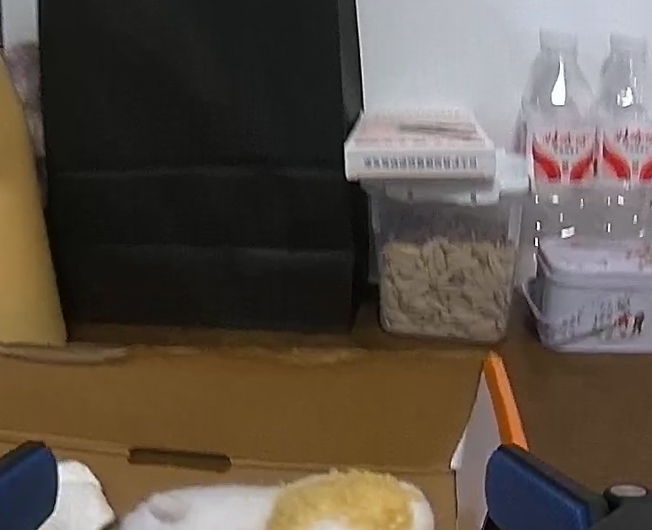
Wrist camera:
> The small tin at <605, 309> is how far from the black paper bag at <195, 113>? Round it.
13 inches.
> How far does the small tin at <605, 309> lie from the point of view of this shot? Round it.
17 inches.
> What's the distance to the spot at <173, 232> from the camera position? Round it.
20 inches.
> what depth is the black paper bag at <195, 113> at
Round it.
19 inches.
